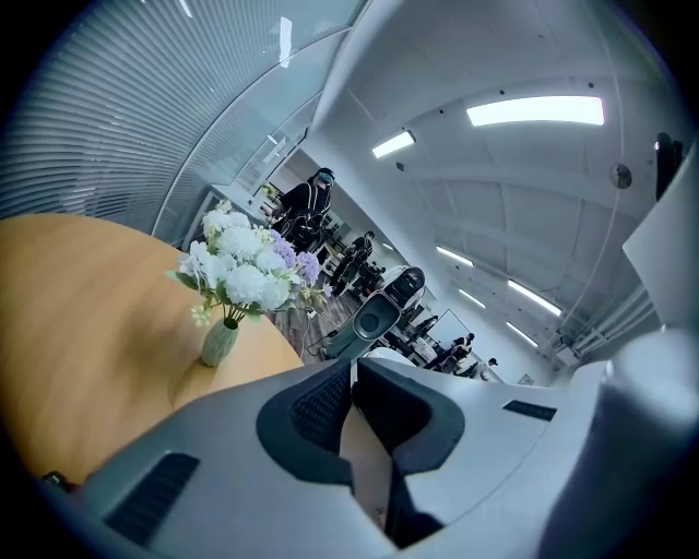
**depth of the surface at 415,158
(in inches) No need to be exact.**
Approximately 115 inches

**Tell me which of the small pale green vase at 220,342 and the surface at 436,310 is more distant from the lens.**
The surface at 436,310

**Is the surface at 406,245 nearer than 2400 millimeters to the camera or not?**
No

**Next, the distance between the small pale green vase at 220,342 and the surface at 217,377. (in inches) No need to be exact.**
Approximately 4 inches

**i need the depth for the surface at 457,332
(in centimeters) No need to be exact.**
Approximately 349 centimeters

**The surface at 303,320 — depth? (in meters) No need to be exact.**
Approximately 2.02 meters

